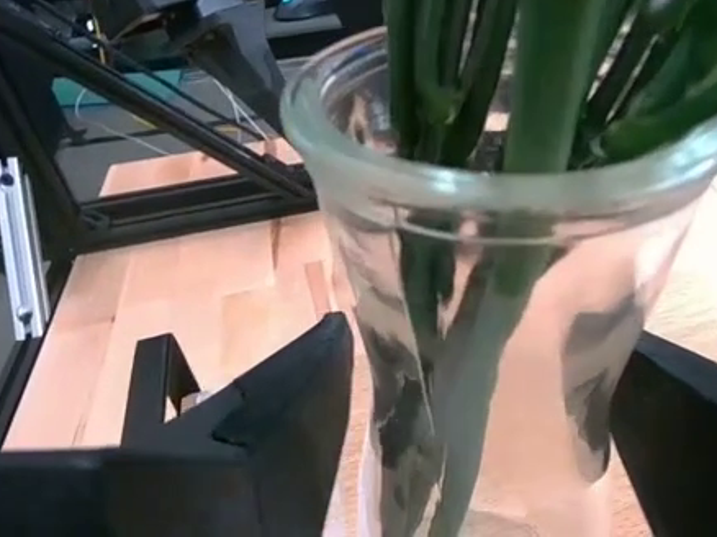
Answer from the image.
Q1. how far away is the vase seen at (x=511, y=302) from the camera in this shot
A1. 6.4 cm

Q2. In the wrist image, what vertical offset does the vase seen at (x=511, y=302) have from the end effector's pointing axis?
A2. 2.7 cm up

